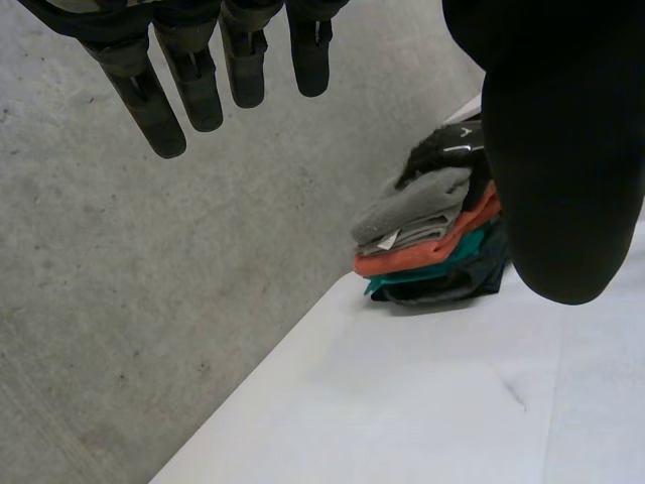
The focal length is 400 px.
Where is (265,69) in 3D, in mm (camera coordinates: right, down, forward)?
(-146, -446, 995)

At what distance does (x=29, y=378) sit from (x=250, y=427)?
30.6 cm

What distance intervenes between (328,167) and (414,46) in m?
0.938

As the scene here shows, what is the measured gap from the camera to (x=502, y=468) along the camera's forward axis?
327mm

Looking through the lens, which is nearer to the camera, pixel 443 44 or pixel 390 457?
pixel 390 457

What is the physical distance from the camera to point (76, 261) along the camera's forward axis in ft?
1.955

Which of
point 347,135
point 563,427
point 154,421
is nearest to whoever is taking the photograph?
point 563,427

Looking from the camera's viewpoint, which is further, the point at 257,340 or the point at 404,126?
the point at 404,126

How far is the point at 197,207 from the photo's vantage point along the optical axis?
767mm

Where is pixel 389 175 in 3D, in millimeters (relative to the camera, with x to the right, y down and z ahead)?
(215, -227, 1292)

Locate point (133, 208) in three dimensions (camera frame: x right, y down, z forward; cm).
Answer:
(-32.7, -6.4, 67.8)

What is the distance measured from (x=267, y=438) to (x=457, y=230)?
39.2 centimetres

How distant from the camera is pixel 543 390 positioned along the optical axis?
37.6 centimetres

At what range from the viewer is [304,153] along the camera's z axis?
40.30 inches

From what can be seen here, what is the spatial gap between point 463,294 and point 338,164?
64.6cm

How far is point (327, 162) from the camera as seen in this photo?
1.082 metres

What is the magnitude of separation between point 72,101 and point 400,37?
133.0 centimetres

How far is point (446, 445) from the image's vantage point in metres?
0.377

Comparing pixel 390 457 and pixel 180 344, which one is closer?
pixel 390 457

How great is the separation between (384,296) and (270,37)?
0.755 meters

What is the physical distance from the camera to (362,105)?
50.09 inches

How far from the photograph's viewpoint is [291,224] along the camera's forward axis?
36.83 inches

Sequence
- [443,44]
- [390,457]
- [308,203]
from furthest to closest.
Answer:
[443,44] → [308,203] → [390,457]
